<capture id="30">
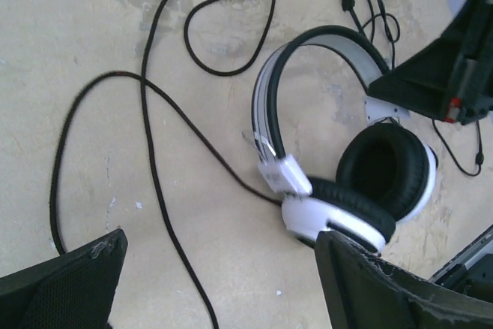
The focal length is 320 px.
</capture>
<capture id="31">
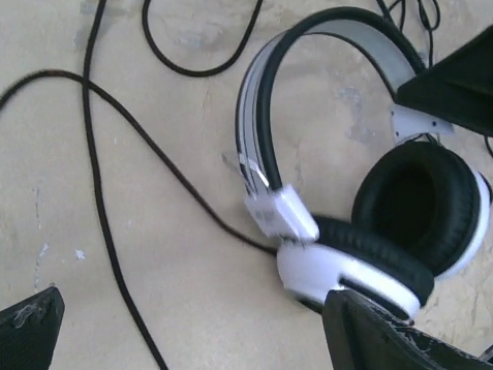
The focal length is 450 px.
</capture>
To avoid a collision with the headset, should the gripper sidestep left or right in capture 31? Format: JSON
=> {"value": "left"}
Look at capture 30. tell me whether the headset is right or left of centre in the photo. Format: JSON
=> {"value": "right"}
